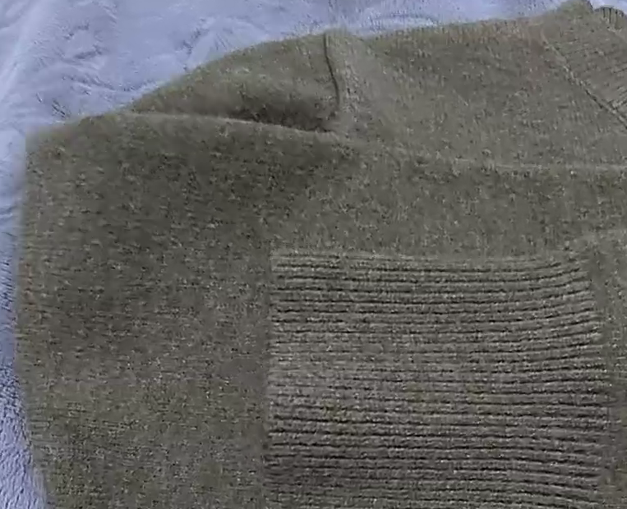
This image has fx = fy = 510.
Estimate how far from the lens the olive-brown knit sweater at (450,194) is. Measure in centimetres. 12.0
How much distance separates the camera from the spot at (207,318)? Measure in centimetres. 10.7
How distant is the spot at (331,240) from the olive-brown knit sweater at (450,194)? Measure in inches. 1.2
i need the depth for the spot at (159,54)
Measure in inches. 7.0
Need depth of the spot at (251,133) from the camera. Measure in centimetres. 13.6
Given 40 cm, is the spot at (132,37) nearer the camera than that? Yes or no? yes
